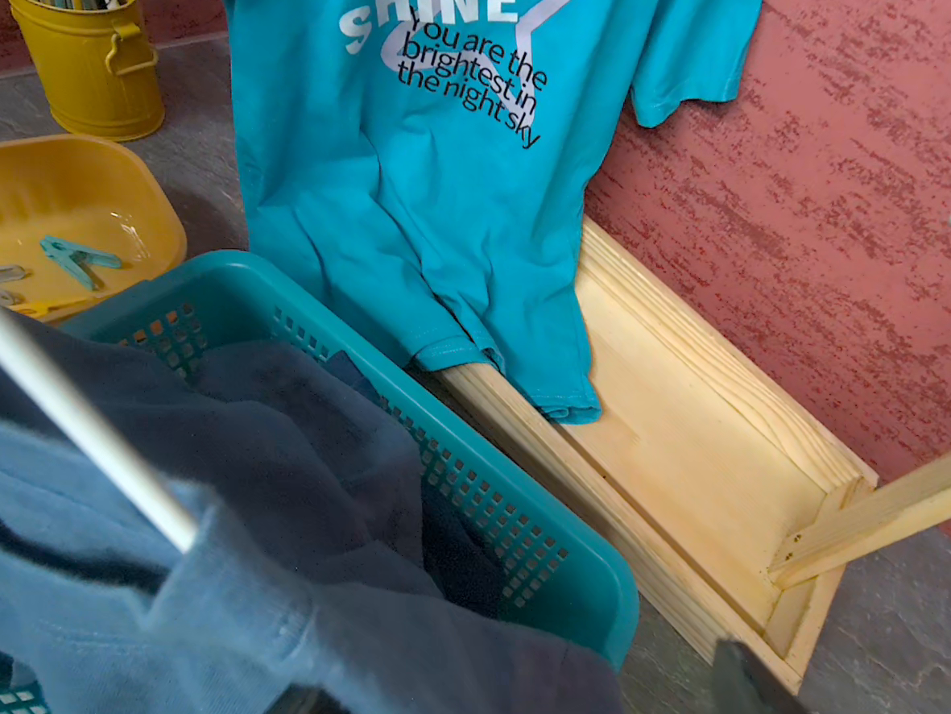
Operator: What forward advance puts the fingertips level with the teal t-shirt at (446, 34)?
Robot: 43cm
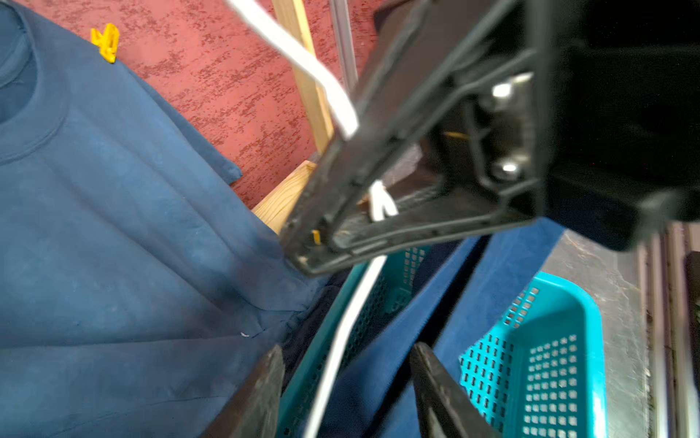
Operator: What forward advance puts the fingertips level with the yellow clothespin?
Robot: 28cm
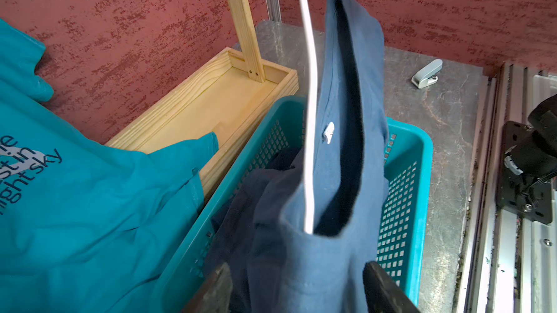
Operator: What forward advance puts the fingertips level with the teal basket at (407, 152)?
Robot: 25cm
